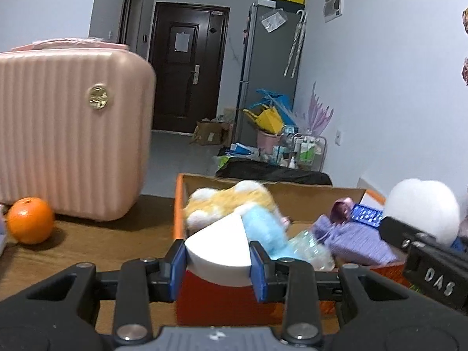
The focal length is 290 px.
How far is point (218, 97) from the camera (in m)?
4.545
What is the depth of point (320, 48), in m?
2.135
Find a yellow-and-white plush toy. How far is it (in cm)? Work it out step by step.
Location: (208, 205)
Opposite edges: (184, 209), (275, 203)
Size in pixels = √((275 − 184)² + (209 − 203)²) = 91 px
True size ≈ 10.0 cm
Depth = focal length × true size / size in pixels = 290 × 10.0 / 91 = 31.9 cm
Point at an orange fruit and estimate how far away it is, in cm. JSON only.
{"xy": [29, 216], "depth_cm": 29.1}
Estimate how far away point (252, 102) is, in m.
2.804
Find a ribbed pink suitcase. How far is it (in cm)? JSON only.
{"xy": [58, 117], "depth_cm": 32.1}
